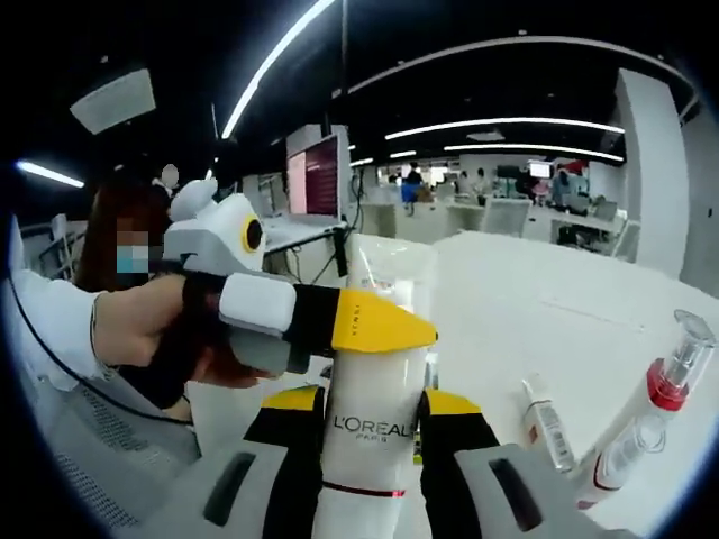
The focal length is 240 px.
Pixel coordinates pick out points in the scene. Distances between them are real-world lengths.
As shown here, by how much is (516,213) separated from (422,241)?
147.7 cm

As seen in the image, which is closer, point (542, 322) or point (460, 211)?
point (542, 322)

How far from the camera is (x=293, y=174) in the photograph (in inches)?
29.27

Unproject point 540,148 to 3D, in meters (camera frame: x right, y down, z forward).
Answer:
(3.548, -2.806, 3.555)

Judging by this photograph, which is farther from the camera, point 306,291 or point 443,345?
point 443,345

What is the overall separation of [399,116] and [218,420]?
5.16 meters

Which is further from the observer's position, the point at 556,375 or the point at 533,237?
the point at 533,237

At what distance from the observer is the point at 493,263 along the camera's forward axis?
2.107 ft

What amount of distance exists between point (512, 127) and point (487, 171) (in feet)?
4.00

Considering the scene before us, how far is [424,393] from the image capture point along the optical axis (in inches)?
4.01

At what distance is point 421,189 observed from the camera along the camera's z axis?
292.4cm

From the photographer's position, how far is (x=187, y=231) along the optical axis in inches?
4.19

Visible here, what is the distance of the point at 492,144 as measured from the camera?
13.423 ft

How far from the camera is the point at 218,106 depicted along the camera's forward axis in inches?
78.13

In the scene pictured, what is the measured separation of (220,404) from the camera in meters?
0.23

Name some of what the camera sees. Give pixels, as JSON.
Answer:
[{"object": "pump bottle", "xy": [651, 417]}]

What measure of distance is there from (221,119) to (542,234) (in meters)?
4.40

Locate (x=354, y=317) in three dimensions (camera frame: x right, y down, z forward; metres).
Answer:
(-0.008, 0.016, 0.099)
